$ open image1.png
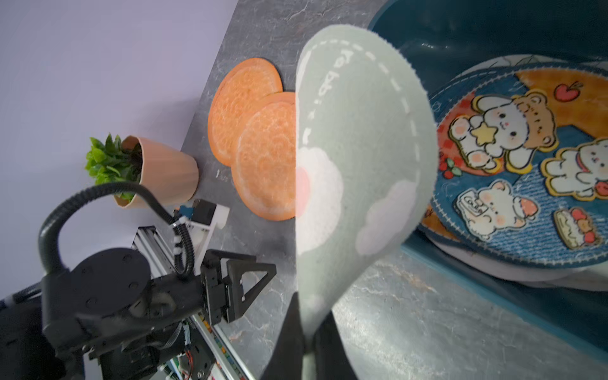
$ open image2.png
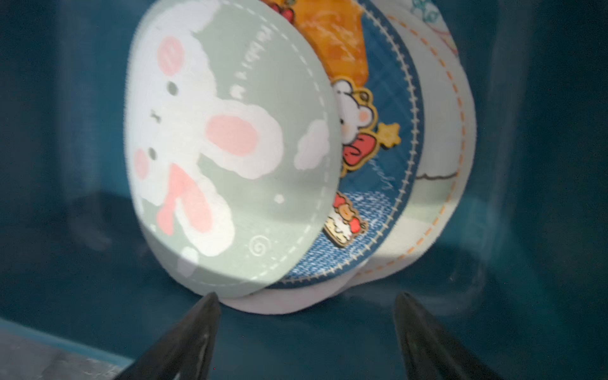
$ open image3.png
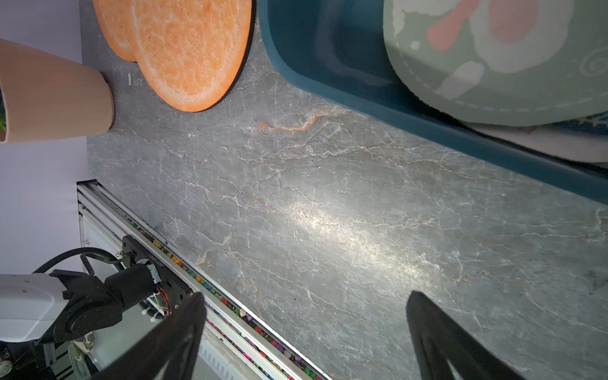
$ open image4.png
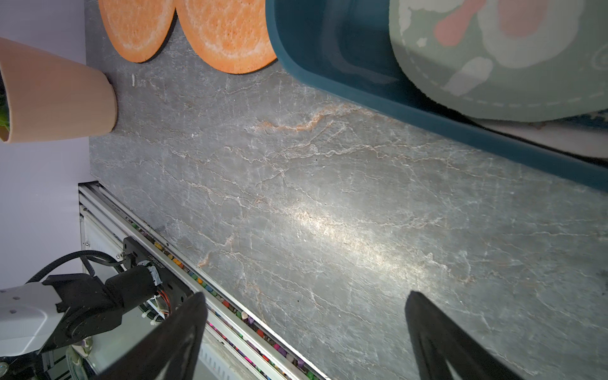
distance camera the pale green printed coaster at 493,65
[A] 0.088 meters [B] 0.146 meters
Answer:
B
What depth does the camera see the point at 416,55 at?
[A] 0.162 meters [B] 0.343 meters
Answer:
A
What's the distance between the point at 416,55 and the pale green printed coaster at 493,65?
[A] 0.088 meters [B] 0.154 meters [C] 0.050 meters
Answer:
C
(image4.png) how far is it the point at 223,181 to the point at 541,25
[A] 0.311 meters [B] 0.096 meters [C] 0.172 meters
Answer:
A
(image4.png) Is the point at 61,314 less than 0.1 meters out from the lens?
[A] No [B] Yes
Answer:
A
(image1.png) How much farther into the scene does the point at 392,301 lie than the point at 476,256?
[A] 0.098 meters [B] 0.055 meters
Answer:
B
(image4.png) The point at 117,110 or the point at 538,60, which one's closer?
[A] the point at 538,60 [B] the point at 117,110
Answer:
A
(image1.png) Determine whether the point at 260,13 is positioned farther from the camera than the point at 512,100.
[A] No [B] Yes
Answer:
B
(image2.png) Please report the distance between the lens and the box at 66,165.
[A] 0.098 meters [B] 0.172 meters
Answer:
B
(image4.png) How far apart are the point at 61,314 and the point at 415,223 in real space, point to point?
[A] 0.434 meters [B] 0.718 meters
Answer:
A
